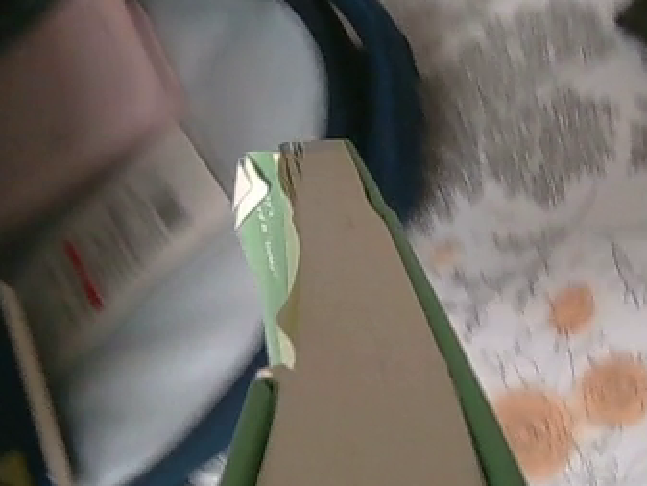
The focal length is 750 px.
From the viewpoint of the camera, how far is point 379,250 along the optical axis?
0.094 m

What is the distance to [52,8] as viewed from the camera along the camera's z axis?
0.416 m

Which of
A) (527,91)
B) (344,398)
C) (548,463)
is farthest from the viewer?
(527,91)

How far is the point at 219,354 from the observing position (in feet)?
1.165

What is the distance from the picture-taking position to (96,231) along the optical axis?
1.266ft

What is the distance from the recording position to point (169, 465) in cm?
34.8

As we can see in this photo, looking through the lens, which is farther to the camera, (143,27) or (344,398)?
(143,27)

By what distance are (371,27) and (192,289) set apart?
0.148m

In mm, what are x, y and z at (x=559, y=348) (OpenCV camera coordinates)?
(98, 44, 305)

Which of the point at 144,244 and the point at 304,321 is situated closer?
the point at 304,321

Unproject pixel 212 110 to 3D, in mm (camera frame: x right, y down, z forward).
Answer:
(-54, -64, 373)

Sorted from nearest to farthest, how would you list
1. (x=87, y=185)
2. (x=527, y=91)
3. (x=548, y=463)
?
(x=548, y=463) < (x=527, y=91) < (x=87, y=185)

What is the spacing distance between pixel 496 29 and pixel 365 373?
0.336 m

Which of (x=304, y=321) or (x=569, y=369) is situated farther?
(x=569, y=369)

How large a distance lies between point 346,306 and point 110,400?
315 millimetres

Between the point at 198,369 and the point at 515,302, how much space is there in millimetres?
151

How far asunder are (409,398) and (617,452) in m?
0.251

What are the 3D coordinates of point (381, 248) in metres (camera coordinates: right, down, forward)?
(0.007, 0.001, 0.095)

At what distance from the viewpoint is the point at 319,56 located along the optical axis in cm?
34.1

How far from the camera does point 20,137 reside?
403 mm

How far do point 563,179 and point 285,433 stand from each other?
0.294m

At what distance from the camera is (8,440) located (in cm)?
35.3

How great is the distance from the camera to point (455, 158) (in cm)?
36.1
